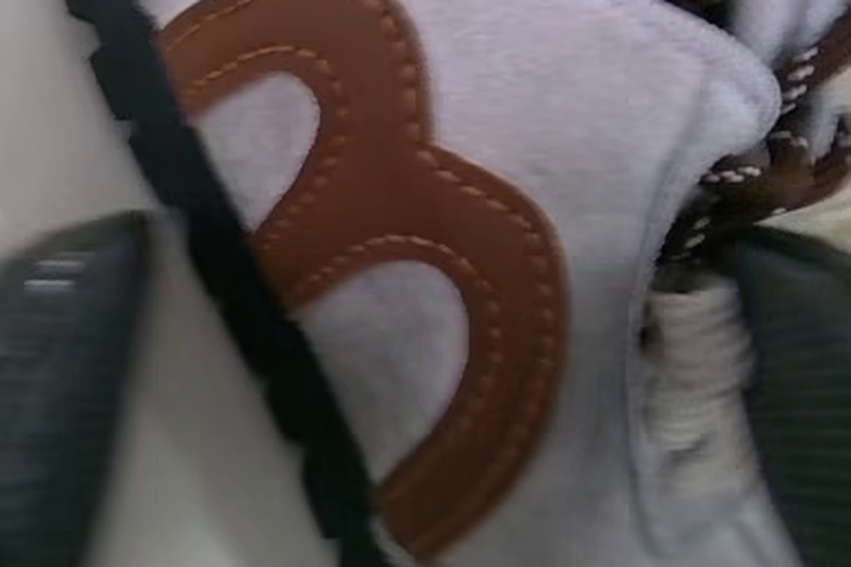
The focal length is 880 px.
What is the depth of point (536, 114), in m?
0.085
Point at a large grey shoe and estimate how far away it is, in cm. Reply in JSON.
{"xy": [461, 134], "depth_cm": 8.8}
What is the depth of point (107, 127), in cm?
10.9
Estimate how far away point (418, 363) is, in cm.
9.4
